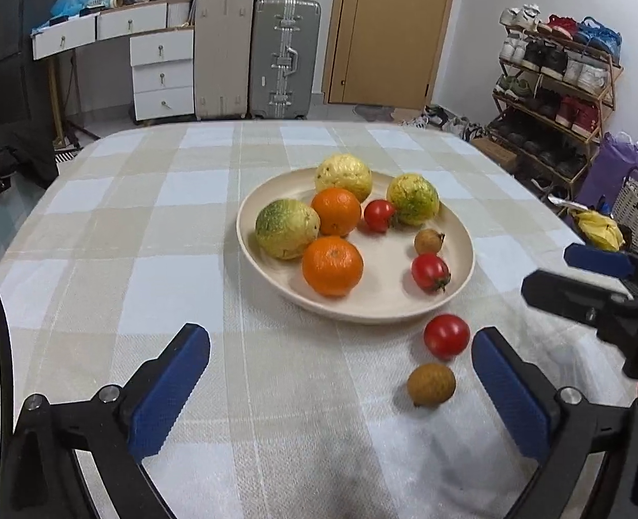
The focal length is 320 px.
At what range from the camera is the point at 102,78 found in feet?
4.67

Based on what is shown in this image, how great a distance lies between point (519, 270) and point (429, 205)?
0.12m

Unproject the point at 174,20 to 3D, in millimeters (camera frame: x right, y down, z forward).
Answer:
(-751, -1158, 1106)

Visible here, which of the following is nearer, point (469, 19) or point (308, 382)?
point (308, 382)

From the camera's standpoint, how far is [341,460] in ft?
0.46

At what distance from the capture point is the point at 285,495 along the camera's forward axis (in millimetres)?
124

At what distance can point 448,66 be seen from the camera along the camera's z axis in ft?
6.58

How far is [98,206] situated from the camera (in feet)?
0.90

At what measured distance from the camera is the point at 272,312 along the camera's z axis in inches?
8.29

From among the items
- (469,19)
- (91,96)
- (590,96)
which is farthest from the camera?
(469,19)

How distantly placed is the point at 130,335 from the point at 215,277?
7.9 centimetres

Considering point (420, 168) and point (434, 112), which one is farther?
point (434, 112)

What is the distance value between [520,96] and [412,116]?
3.223 ft

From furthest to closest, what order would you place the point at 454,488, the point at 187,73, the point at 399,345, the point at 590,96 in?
the point at 187,73
the point at 590,96
the point at 399,345
the point at 454,488

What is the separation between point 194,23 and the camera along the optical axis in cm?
112.9

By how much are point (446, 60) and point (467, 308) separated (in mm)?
2562

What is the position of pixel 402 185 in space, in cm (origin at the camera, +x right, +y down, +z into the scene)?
(7.4, -6.6, 26.9)

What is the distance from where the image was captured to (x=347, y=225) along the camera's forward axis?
0.827 feet

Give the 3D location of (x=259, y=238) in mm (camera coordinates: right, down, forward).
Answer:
(-43, -15, 225)

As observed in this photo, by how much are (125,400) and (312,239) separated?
0.17 meters

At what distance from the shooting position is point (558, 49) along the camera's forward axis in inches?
35.19

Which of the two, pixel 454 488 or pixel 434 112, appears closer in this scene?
pixel 454 488

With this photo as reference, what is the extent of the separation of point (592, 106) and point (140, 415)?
64.70 inches
